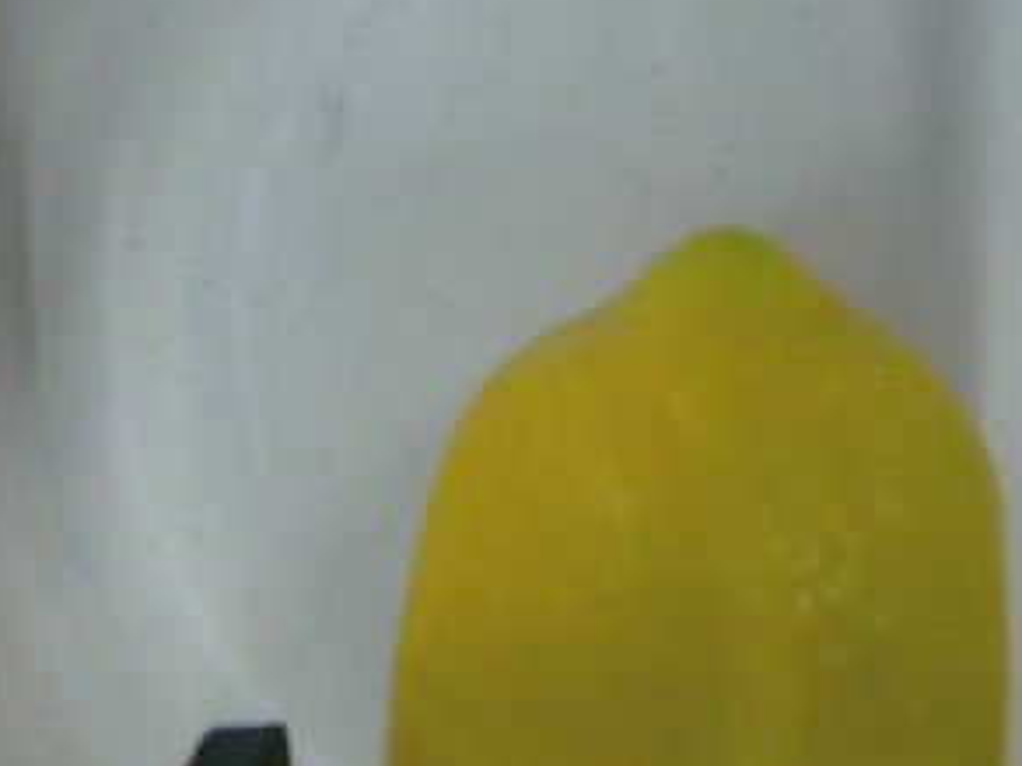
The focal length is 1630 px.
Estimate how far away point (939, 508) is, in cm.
14.5
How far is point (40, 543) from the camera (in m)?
0.19
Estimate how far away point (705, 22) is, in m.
0.18
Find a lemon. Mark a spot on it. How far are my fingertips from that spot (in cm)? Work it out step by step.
Where the fingertips would meet: pixel (777, 753), depth ≈ 16.0 cm
Lemon: pixel (708, 620), depth ≈ 13.4 cm
Forward = object depth − fingertip depth = 13.4 − 16.0 = -2.6 cm
Right of the fingertips ≈ -0.8 cm
Down from the fingertips ≈ -2.0 cm
Straight-line distance = √(forward² + right² + down²) = √((-2.6)² + (-0.8)² + (-2.0)²) = 3.4 cm
